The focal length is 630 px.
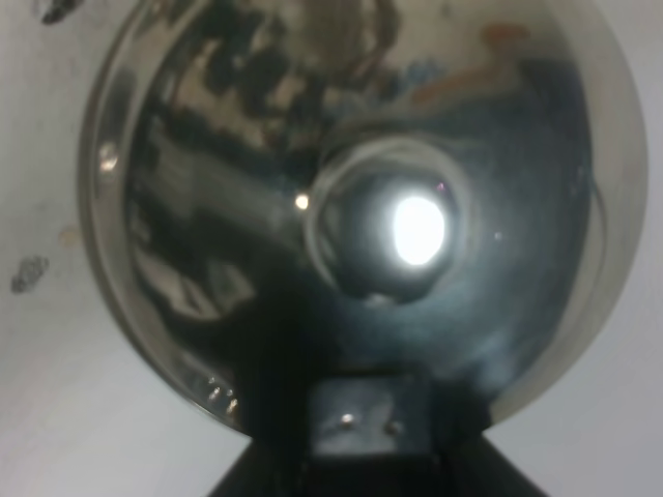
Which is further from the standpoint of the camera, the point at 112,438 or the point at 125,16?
the point at 112,438

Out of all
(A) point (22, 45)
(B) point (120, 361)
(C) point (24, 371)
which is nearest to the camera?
(A) point (22, 45)

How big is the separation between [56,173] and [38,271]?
3.2 centimetres

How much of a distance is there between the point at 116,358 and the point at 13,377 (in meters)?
0.034

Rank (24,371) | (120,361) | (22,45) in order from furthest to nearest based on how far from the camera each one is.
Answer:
(120,361) > (24,371) > (22,45)

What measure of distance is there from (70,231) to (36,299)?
0.024 m

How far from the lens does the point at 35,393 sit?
0.208 m

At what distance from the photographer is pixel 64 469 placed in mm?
242

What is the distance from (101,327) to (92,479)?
0.276 ft

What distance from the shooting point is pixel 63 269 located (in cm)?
18.6

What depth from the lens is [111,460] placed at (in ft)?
0.839

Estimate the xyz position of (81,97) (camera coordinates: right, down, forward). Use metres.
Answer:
(-0.063, -0.038, 0.158)

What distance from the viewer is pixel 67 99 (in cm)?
15.6

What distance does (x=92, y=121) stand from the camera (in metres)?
0.159

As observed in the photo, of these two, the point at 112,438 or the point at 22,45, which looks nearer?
the point at 22,45

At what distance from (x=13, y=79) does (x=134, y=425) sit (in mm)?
152

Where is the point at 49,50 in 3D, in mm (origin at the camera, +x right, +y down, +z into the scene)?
(-65, -46, 146)

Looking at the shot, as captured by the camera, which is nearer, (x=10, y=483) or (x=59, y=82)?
(x=59, y=82)

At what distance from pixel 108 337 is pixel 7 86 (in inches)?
3.78

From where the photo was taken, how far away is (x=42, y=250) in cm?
17.7

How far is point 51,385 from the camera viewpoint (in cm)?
21.0

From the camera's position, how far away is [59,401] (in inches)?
8.57

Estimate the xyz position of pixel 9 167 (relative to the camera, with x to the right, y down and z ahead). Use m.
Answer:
(-0.079, -0.020, 0.156)
